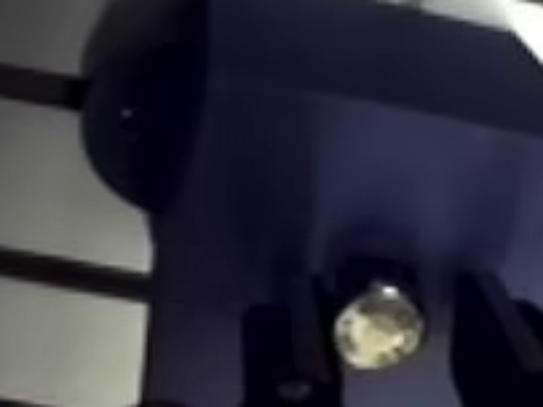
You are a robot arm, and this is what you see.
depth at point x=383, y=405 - 0.196 meters
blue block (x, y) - x=381, y=143
